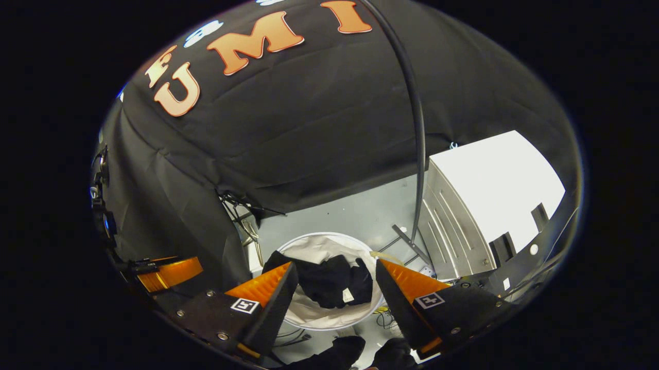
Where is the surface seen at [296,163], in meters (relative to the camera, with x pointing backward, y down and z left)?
(-0.865, -0.157, 0.188)

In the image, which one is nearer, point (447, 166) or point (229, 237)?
point (447, 166)

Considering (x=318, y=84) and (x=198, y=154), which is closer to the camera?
(x=318, y=84)

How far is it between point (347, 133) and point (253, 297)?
80.7 cm

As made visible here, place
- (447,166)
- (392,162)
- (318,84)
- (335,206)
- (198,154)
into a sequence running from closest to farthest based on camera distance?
(447,166)
(318,84)
(198,154)
(392,162)
(335,206)

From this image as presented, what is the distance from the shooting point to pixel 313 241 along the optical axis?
62.6 cm

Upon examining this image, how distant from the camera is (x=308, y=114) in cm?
66.6

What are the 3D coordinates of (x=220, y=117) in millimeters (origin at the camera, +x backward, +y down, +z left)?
(-572, -380, 524)

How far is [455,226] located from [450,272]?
0.841ft

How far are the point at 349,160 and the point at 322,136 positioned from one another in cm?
22.5

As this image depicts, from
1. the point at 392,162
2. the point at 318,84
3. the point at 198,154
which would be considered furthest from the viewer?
the point at 392,162

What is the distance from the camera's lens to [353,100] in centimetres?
63.7

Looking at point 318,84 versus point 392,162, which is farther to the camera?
point 392,162

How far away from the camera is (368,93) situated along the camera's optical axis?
2.009ft

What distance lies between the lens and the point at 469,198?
305mm

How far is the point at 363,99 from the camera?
0.638 meters

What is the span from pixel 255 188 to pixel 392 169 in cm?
87.5

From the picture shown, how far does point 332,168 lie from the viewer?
0.934m

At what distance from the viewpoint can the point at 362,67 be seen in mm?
511

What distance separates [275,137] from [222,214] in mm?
729

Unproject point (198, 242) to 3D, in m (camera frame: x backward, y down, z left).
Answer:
(-0.870, 0.466, 1.007)

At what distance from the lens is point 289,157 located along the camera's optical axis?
0.830m

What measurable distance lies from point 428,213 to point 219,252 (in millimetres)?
1448
